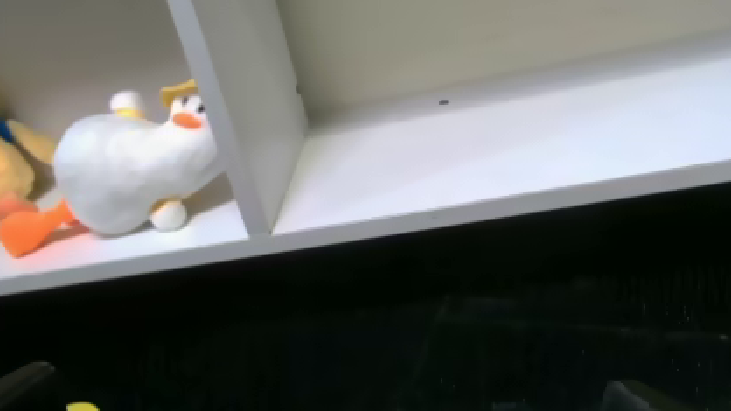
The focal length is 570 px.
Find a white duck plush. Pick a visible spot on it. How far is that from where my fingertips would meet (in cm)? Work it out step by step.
Where the fingertips would meet: pixel (339, 379), depth: about 9.9 cm
White duck plush: pixel (137, 163), depth: about 34.0 cm
Forward = object depth - fingertip depth = 34.0 - 9.9 = 24.1 cm
Right of the fingertips: about -12.0 cm
Down from the fingertips: about -5.4 cm
Straight-line distance = sqrt(forward^2 + right^2 + down^2) = sqrt(24.1^2 + (-12.0)^2 + (-5.4)^2) = 27.5 cm
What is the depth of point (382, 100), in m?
0.48
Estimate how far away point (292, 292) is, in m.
0.42
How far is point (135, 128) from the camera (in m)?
0.35
